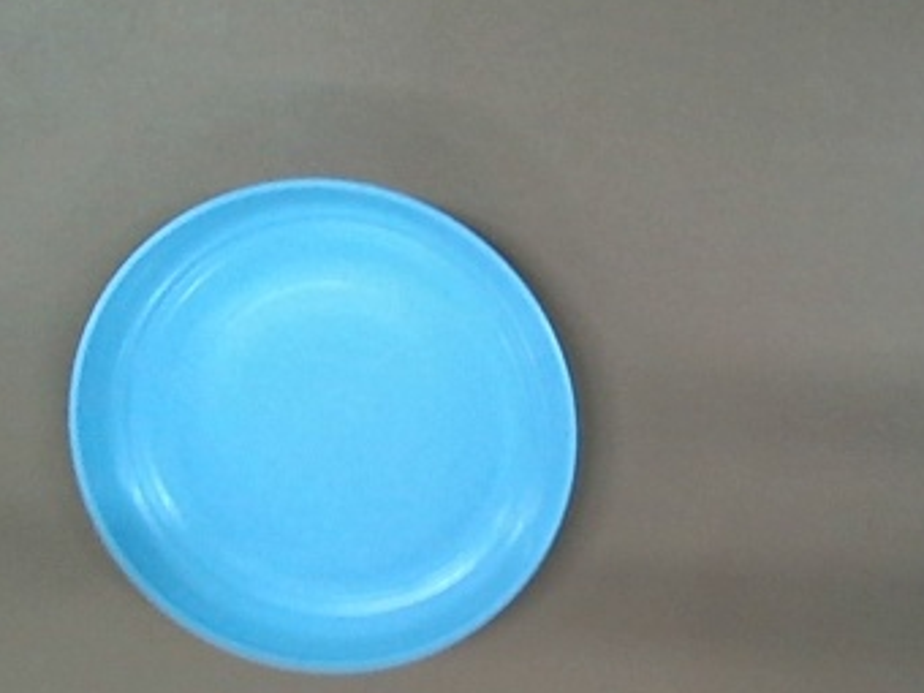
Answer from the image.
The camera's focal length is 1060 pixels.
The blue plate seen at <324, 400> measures 19.8 cm across.
